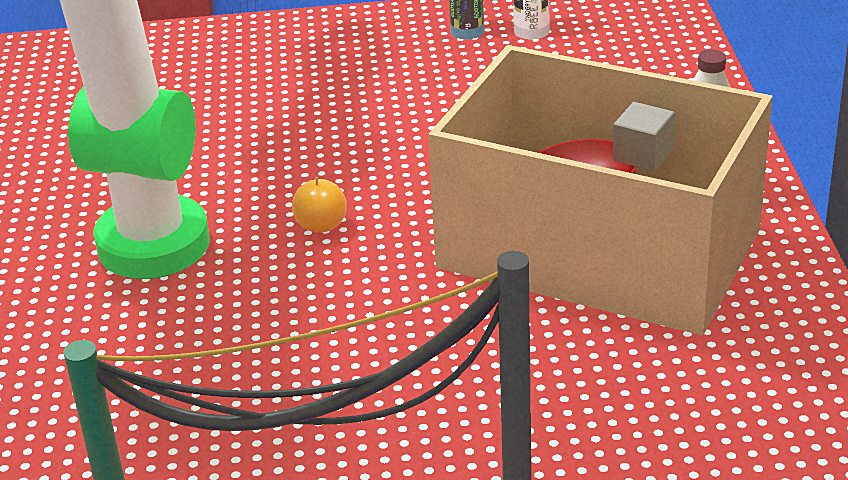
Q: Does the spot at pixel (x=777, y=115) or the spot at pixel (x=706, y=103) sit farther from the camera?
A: The spot at pixel (x=777, y=115).
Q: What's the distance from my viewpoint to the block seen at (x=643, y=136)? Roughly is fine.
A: About 1.6 meters.
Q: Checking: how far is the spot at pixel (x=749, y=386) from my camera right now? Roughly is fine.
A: About 1.5 meters.
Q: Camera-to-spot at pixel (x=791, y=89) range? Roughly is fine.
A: About 3.4 meters.
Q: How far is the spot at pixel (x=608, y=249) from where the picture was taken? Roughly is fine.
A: About 1.6 meters.
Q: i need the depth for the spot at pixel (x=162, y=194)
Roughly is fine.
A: About 1.7 meters.
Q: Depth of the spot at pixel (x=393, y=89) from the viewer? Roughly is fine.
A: About 2.0 meters.
